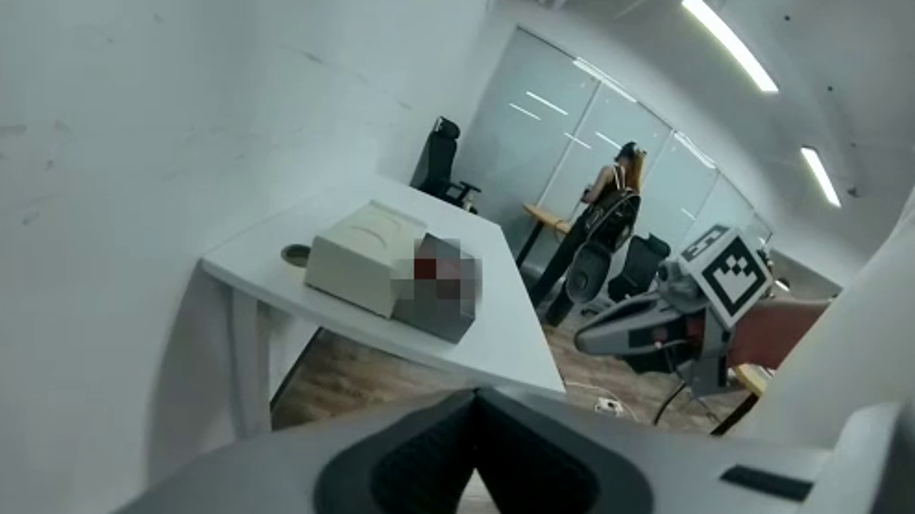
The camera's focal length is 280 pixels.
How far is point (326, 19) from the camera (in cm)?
33.5
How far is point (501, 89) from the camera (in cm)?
237.8
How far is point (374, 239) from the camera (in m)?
0.427
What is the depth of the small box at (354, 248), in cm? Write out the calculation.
True size ~ 13.5 cm
Edge pixels: (318, 233), (409, 271)
Size in pixels = sqrt((409 - 318)**2 + (271 - 233)**2) = 99 px
Distance from the camera = focal length * true size / size in pixels = 280 * 13.5 / 99 = 38.2 cm
